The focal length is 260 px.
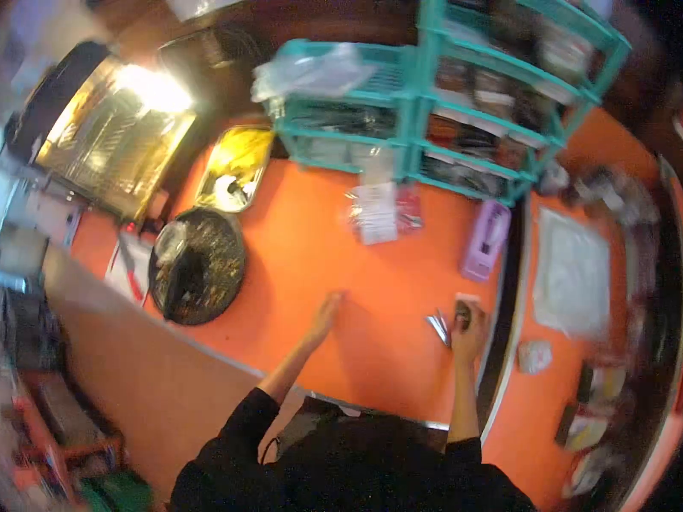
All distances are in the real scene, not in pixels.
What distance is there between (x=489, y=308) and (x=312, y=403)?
1.603 feet

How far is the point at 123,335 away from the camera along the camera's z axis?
72.5 cm

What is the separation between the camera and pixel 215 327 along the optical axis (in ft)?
2.026

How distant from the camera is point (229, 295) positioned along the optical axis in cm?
61.6

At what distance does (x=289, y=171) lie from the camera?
0.810 metres

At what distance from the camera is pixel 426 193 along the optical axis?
25.18 inches

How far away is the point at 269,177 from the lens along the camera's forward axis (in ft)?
2.654

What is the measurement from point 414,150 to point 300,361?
1.602ft

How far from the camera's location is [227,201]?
69.4cm

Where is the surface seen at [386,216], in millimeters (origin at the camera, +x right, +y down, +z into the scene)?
(101, -89, 580)

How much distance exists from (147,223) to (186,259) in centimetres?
21.4

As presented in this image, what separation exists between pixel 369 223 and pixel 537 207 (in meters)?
0.441

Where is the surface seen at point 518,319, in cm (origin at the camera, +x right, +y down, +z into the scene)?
(39.7, 13.7, 47.3)

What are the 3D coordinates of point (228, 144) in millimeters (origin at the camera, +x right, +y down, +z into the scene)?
(-367, -375, 756)

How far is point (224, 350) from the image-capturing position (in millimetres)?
617

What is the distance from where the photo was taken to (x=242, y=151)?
2.424 ft
